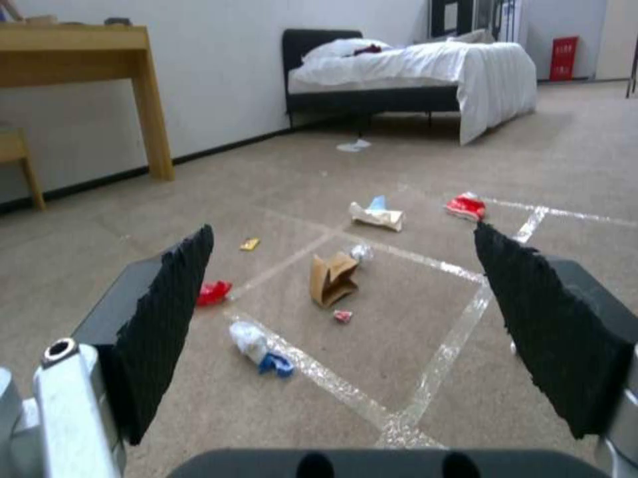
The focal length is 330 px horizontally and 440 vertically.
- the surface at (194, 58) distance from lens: 2.81 meters
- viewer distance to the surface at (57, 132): 2.21 meters
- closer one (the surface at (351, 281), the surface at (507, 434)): The surface at (507, 434)
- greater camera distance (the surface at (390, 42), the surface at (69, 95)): The surface at (390, 42)
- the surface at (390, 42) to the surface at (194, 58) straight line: 3.26 meters
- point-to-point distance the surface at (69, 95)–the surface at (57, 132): 0.21 meters
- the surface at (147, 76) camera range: 2.20 meters
